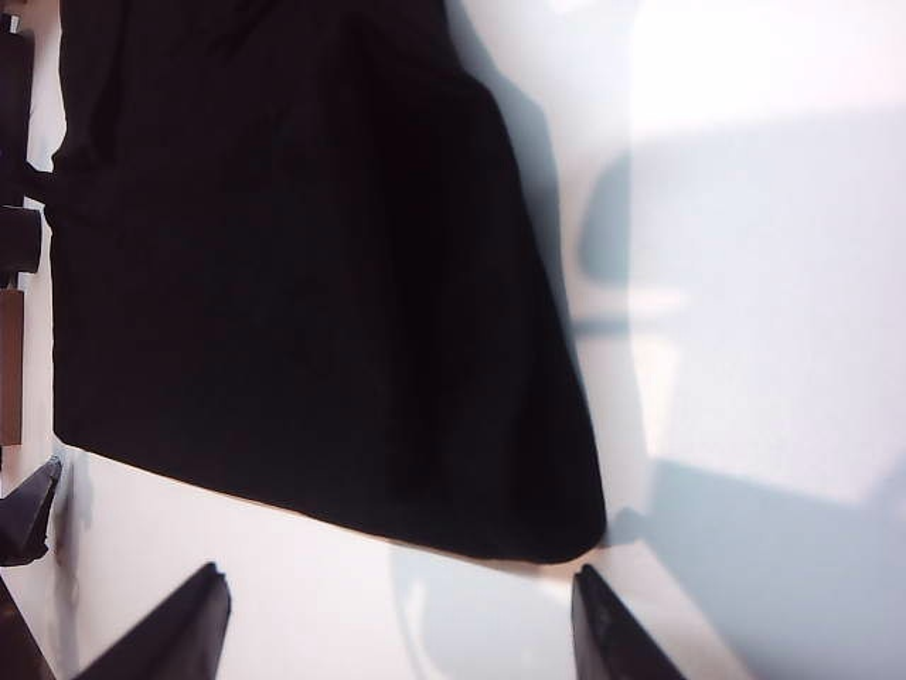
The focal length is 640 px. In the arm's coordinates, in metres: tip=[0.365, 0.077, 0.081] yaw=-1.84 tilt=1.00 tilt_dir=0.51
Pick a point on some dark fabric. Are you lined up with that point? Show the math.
Dark fabric: at (306, 322)
Where the gripper would land, going straight down: (590, 546)
Offset right in the picture: about -0.118 m
Offset up in the picture: about 0.052 m
Picture right, in the arm's axes = (cos(yaw), sin(yaw)) = (cos(-1.84), sin(-1.84)) = (-0.266, -0.964)
Picture up, in the arm's axes = (-sin(yaw), cos(yaw)) = (0.964, -0.266)
Move = offset right * picture right + offset up * picture up = -0.118 * (-0.266, -0.964) + 0.052 * (0.964, -0.266) = (0.082, 0.100) m
Goal = tip + move = (0.365, 0.077) + (0.082, 0.100) = (0.447, 0.177) m
Length of the move = sqrt(0.082^2 + 0.100^2) = 0.129 m
Lined up (within 0.02 m)? 0.129 >= 0.02, so no
